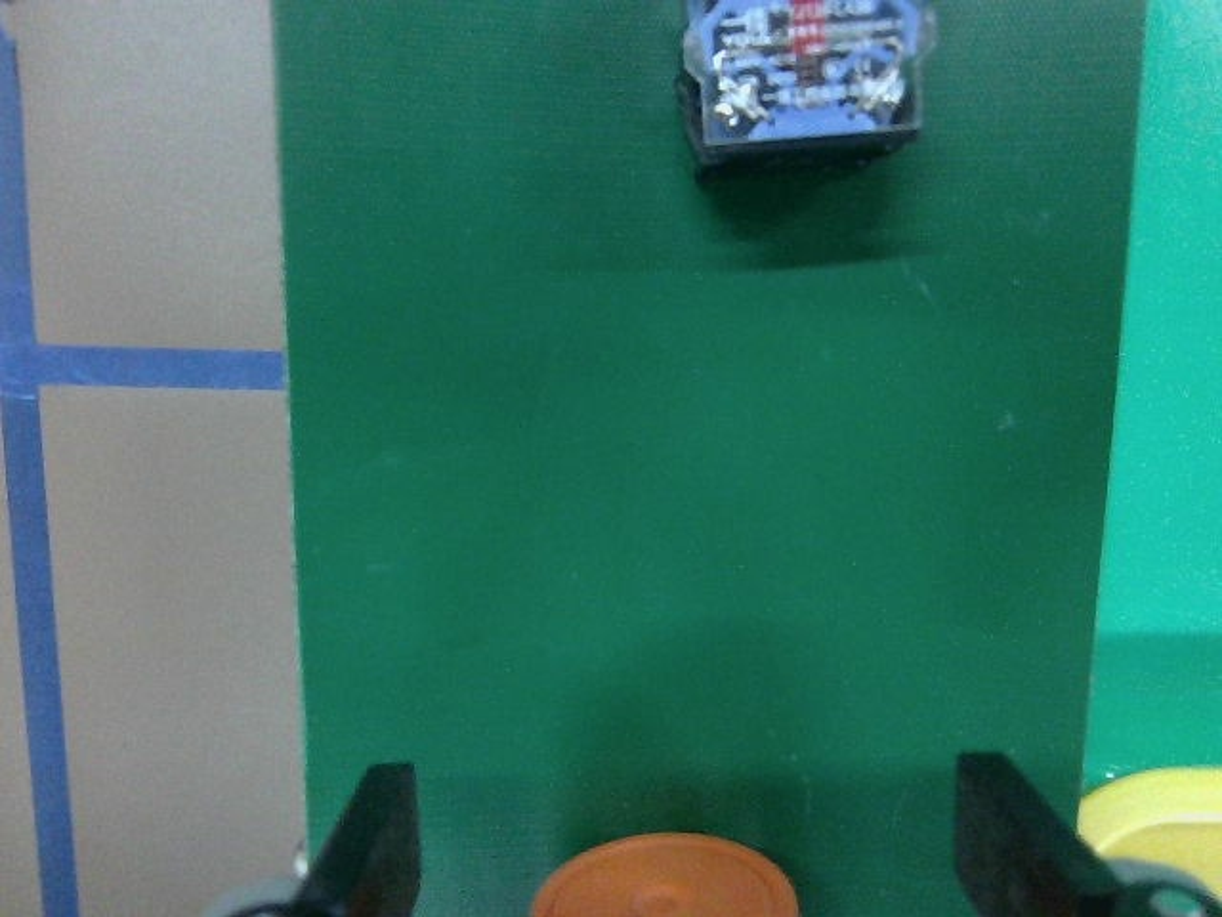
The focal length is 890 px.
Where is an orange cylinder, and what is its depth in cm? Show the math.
Pixel: (657, 883)
Edge pixels: (550, 874), (785, 874)
Apparent span = 785 − 550 = 235 px
Actual span ≈ 4.4 cm
Depth = focal length × actual span / apparent span = 890 × 4.4 / 235 = 16.7 cm
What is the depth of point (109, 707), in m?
0.237
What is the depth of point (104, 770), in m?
0.239
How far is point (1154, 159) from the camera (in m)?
0.220
